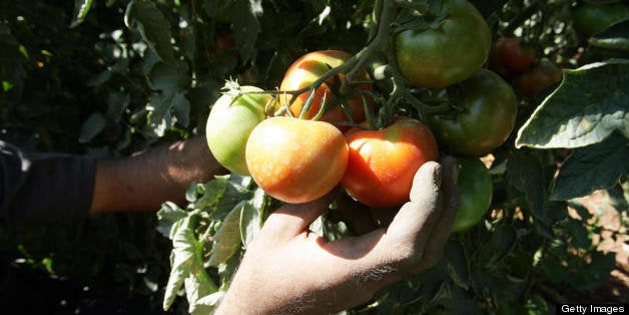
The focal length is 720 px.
The true width of the tomato at (x=296, y=158) is 3 inches.
Tip to tip, the green tomato at (x=478, y=116) measures about 3 inches.
The segment joining the tomato at (x=296, y=158) and the green tomato at (x=478, y=116) has a length of 6 inches.
